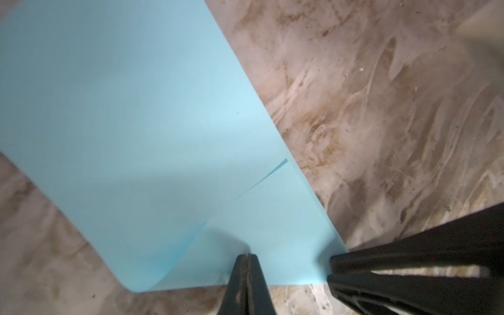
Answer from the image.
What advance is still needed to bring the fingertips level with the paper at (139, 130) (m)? 0.017 meters
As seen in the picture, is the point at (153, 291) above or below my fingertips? Below
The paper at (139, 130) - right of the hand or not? No
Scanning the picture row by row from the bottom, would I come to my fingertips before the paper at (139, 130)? Yes
